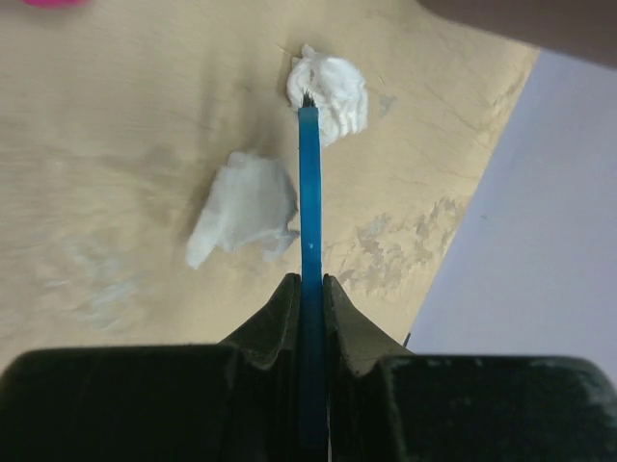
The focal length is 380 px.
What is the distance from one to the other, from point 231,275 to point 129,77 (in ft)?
0.461

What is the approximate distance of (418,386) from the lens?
31mm

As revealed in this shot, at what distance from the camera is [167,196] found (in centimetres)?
20.2

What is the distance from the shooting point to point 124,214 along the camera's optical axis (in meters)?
0.193

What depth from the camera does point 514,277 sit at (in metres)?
0.426

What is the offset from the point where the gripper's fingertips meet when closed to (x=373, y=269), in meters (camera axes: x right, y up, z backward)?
(0.057, -0.014, -0.222)

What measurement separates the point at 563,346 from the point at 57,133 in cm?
46.8

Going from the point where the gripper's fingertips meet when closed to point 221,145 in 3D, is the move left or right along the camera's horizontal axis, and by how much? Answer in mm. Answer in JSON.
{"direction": "left", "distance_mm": 50}

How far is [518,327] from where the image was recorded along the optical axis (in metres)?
0.431

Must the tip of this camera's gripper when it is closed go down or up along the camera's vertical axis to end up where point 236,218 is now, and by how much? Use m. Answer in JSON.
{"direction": "up", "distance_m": 0.028}

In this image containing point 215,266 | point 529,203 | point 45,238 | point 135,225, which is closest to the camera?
point 45,238

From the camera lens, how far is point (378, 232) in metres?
0.341

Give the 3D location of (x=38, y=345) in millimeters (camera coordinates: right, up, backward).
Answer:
(-151, -59, -204)

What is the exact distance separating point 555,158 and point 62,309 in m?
0.429

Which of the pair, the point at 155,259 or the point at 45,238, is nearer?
the point at 45,238

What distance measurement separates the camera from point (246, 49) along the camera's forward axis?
0.604 ft

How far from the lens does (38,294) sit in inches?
7.41

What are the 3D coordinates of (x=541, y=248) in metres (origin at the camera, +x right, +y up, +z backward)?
(0.238, -0.013, -0.398)

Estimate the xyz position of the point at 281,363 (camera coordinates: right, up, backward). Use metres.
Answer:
(-0.006, -0.022, -0.066)

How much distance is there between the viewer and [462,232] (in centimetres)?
45.4

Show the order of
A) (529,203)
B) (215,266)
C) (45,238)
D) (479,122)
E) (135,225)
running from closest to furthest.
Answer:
1. (45,238)
2. (135,225)
3. (215,266)
4. (479,122)
5. (529,203)

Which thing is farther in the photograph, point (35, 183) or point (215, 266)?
point (215, 266)

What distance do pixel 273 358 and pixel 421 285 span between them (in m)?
0.415

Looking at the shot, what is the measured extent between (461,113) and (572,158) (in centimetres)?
13.7

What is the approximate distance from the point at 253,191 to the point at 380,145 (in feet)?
0.370

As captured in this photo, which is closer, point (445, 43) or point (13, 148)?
point (13, 148)

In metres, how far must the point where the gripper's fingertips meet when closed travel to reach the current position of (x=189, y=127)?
0.103
